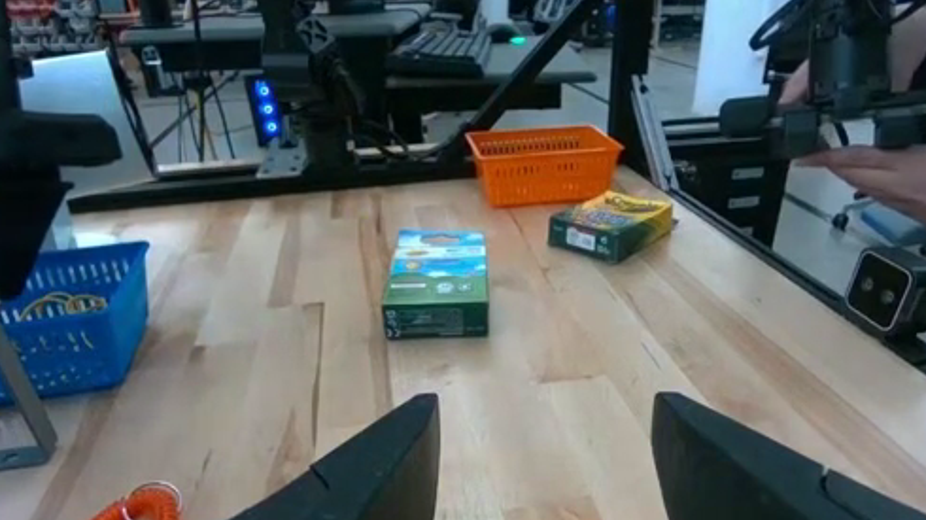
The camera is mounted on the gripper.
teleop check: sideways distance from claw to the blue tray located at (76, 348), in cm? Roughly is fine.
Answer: 26 centimetres to the left
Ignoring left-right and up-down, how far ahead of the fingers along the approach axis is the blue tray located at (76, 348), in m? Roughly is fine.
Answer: ~0.23 metres
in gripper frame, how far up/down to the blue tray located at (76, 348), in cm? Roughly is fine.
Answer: 9 centimetres down
